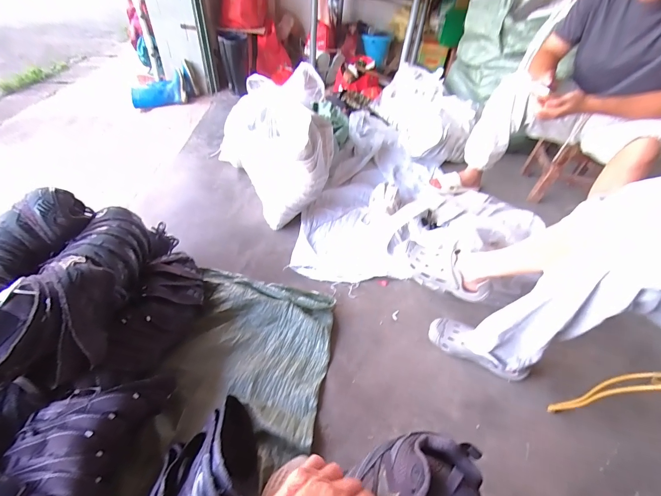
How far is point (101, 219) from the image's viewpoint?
2.532 feet

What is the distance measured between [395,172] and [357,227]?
20.19 inches

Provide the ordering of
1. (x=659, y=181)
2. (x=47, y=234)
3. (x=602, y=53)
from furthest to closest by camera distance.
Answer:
(x=602, y=53)
(x=47, y=234)
(x=659, y=181)

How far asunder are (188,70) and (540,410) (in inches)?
102.20

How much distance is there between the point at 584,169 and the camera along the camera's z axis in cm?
164.3

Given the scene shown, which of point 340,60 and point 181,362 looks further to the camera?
point 340,60

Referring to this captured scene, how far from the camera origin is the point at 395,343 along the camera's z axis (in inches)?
37.53

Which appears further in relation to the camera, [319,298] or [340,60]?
[340,60]

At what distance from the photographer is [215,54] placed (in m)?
2.173

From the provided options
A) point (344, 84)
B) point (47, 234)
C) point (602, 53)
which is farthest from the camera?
point (344, 84)

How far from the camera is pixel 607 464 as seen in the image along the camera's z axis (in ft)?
2.510

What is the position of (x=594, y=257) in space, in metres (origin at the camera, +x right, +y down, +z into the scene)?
(0.461, 0.017, 0.543)

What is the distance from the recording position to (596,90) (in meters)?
1.141

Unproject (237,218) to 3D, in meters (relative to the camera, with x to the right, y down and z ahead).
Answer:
(-0.389, -0.124, 1.302)

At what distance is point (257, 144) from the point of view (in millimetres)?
1247

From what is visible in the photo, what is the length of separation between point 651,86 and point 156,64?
264.6 centimetres

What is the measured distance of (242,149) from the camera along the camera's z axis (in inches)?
51.33

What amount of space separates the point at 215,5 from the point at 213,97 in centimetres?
63.2

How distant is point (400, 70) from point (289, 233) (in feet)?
4.756

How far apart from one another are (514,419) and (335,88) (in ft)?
7.694

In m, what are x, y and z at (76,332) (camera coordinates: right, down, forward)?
(-0.474, 0.157, 0.580)

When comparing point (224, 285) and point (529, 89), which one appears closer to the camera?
point (224, 285)

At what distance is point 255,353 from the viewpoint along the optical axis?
2.863ft
